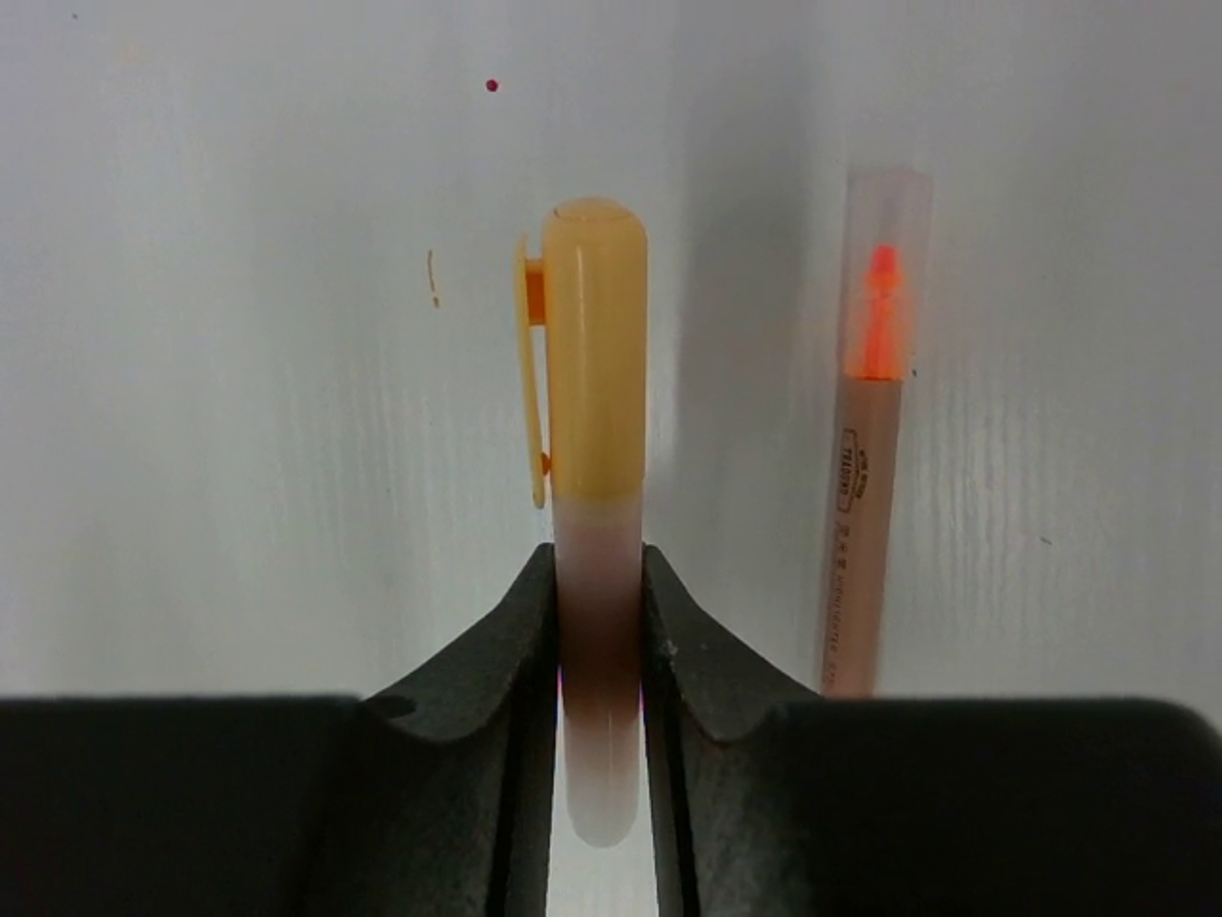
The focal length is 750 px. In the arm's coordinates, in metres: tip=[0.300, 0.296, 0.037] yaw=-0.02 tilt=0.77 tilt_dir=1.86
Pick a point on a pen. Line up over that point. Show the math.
Pen: pixel (583, 291)
Where the gripper would land: (631, 533)
Gap right in the image ≈ 0.011 m (measured parallel to the ground, though from here the point appears left of the landing spot)
Gap up in the image ≈ 0.049 m
Image right, in the arm's axes = (cos(yaw), sin(yaw)) = (cos(-0.02), sin(-0.02)) = (1.000, -0.020)
Image up, in the arm's axes = (-sin(yaw), cos(yaw)) = (0.020, 1.000)
Move = gap right × image right + gap up × image up = 0.011 × (1.000, -0.020) + 0.049 × (0.020, 1.000) = (0.012, 0.049) m
Target = tip + move = (0.300, 0.296) + (0.012, 0.049) = (0.312, 0.345) m
Distance to move = √(0.012² + 0.049²) = 0.050 m
Lined up to begin with (within 0.02 m)? 0.050 ≥ 0.02, so no
